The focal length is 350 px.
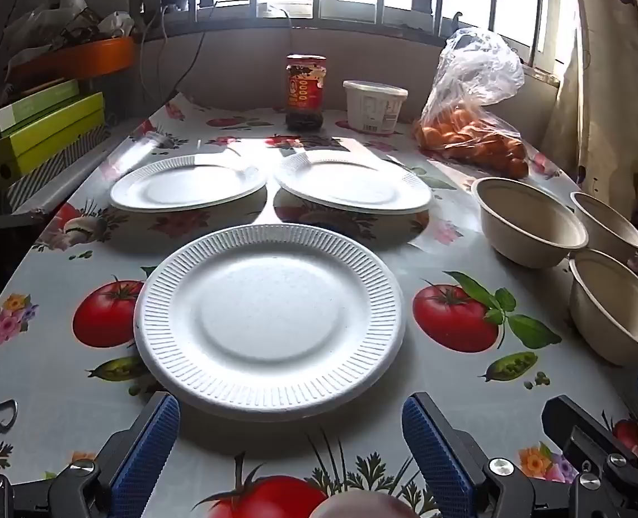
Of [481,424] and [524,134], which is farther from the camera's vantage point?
[524,134]

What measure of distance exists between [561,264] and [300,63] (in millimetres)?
476

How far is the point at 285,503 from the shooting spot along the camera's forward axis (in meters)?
0.125

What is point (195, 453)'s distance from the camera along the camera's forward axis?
140 millimetres

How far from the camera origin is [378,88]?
1.775 feet

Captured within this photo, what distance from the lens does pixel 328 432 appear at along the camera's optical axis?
0.158m

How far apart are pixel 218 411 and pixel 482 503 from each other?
130 mm

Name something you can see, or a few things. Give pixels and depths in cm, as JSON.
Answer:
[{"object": "white tub", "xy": [374, 104], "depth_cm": 55.9}, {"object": "sauce jar", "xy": [304, 93], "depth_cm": 53.3}]

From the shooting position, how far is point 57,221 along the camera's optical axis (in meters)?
0.284

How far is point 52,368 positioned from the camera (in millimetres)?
165

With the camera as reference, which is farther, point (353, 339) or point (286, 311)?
point (286, 311)

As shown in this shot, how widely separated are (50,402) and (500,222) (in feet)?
1.177

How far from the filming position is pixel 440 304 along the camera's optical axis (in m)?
0.243

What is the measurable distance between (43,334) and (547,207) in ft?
1.607

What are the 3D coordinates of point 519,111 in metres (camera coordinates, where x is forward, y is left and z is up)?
(0.735, -0.528, 0.403)

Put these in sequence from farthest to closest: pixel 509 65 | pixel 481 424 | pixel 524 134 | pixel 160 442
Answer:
pixel 524 134, pixel 509 65, pixel 481 424, pixel 160 442

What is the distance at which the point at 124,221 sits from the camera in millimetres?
307

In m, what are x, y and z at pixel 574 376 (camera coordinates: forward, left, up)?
(0.193, -0.194, -0.078)
